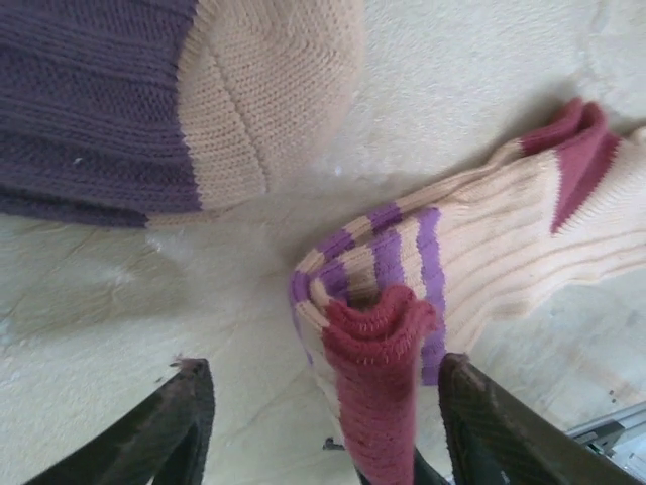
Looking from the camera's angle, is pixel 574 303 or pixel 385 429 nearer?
pixel 385 429

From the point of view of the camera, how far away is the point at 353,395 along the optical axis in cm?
10.1

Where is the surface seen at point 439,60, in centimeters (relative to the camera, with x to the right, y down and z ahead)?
(3.6, -5.4, 11.7)

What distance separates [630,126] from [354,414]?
19.2cm

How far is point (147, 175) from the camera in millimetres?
74

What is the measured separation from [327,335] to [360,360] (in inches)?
0.40

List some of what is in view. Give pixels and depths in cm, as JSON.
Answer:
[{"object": "dark purple sock", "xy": [90, 102], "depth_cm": 6.7}]

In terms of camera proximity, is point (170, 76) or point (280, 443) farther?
point (280, 443)

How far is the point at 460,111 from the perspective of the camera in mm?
130

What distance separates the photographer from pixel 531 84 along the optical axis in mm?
141

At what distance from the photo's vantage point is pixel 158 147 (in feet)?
0.230

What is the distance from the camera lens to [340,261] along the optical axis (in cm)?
11.7

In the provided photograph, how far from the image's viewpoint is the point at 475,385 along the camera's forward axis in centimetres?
7.6

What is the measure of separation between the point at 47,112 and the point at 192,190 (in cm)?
2.6

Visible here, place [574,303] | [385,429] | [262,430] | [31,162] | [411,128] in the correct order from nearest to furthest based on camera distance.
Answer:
[31,162], [385,429], [411,128], [262,430], [574,303]

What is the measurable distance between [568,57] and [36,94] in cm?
16.7

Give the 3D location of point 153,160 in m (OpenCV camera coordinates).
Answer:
(-0.030, -0.014, 0.071)

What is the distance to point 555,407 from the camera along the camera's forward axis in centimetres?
31.8
